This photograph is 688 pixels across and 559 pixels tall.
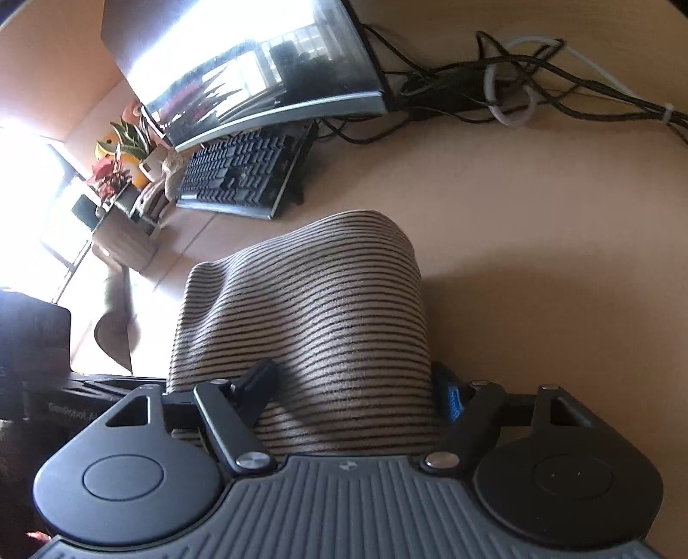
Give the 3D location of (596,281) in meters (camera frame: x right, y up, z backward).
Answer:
(0.140, 0.006, -0.143)

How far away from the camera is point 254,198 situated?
1.157 feet

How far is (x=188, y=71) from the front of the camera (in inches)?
12.10

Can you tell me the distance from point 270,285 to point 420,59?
354mm

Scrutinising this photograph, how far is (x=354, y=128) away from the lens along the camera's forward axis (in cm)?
38.8

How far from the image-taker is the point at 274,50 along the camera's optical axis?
0.199m

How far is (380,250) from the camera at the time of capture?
138mm

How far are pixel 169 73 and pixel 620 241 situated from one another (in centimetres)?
56.0

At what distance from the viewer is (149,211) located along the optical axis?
0.678m

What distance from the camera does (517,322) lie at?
15.8 cm

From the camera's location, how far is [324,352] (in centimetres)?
11.8

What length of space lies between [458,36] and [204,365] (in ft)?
1.259

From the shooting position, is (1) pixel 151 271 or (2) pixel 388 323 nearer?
(2) pixel 388 323

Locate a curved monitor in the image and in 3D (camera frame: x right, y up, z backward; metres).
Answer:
(258,73), at (-0.083, 0.200, -0.239)

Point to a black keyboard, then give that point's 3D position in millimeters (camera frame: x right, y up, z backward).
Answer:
(241, 176), at (-146, 156, -403)

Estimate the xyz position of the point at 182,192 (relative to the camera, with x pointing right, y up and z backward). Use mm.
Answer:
(-343, 204, -581)

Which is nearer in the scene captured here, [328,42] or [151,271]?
[328,42]

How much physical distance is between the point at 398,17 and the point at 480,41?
10.6 cm

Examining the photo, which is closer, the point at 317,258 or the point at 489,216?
the point at 317,258
